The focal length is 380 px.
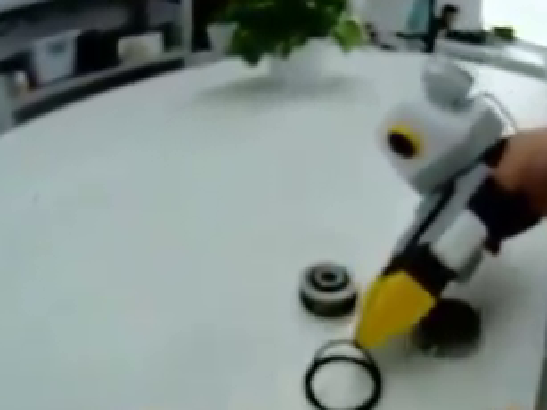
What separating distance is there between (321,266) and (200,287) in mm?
98

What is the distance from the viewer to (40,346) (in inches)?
9.40

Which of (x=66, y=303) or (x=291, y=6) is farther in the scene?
(x=291, y=6)

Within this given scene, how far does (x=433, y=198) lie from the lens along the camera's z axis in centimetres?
25.8

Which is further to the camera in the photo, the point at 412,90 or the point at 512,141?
the point at 412,90

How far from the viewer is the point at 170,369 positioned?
224 mm

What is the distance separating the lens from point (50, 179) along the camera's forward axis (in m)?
0.519

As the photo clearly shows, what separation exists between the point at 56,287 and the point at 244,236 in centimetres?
18.5

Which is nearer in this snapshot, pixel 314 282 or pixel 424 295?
pixel 424 295

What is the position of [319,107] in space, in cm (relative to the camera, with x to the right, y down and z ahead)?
(8.8, -19.4, 73.4)

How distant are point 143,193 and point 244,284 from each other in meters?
0.215

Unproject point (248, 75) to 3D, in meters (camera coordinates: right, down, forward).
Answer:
(-0.079, -0.381, 1.075)

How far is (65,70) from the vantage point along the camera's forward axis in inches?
77.81

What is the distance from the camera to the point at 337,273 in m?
0.267

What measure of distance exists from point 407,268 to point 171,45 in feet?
9.797

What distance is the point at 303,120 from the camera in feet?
2.165

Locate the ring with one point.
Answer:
[342, 382]

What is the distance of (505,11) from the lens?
377.8cm
